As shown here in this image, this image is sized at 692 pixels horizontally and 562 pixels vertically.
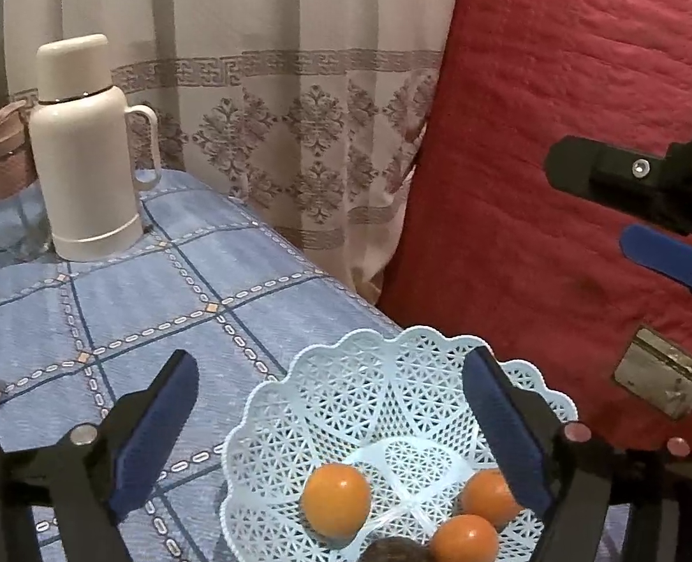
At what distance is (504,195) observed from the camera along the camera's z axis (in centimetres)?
92.9

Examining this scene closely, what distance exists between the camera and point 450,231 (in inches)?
42.07

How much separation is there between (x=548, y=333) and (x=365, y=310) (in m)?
0.736

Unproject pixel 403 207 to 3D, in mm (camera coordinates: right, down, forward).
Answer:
(170, -216, 1131)

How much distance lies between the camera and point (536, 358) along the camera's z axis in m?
0.941

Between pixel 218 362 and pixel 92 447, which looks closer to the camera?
pixel 92 447

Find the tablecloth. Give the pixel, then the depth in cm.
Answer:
(80,311), 31.0 cm

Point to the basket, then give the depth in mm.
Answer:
[398,362], 273 mm

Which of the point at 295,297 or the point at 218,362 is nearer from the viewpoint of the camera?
the point at 218,362

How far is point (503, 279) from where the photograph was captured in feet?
3.202

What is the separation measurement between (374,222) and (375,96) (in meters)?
0.344

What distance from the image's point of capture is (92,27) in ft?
1.274

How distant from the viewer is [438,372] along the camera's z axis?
0.273 meters

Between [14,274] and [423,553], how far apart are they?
0.480m

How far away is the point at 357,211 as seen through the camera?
3.266 ft

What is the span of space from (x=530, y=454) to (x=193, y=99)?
0.679 metres

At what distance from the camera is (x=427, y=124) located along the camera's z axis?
1061mm

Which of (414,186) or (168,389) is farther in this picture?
(414,186)

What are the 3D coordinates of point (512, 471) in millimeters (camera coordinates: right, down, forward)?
(41, 47, 82)
